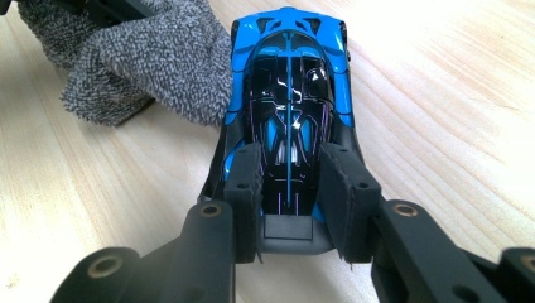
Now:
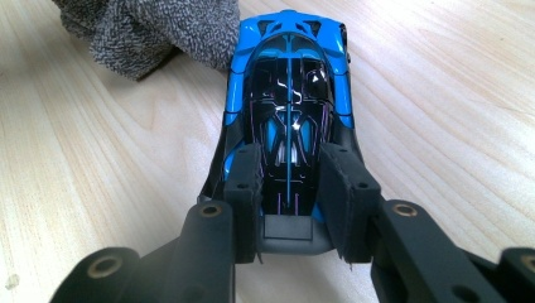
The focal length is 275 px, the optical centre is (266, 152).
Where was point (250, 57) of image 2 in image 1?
[250, 55]
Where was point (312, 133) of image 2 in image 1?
[312, 132]
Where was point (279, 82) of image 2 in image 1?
[279, 81]
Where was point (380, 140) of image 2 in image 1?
[380, 139]
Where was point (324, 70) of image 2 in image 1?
[324, 68]
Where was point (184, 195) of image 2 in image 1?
[185, 194]
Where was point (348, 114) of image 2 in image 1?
[348, 113]
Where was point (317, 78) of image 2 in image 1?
[317, 77]
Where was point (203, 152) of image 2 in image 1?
[203, 150]
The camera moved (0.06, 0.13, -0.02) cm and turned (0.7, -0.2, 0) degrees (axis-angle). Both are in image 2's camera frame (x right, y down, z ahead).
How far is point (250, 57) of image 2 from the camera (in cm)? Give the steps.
In image 1: (250, 55)
Lens distortion: small
Corrected for the turn = (250, 55) rotated by (-0.7, 0.2, 0) degrees = (251, 59)
Shift in y = 59 - 57 = 2 px, too small to triangulate
Depth: about 14.8 cm
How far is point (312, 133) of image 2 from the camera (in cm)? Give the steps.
In image 1: (312, 132)
Lens distortion: small
Corrected for the turn = (312, 132) rotated by (-0.7, 0.2, 0) degrees = (313, 135)
Shift in y = 135 - 133 = 2 px, too small to triangulate
Depth: about 11.6 cm
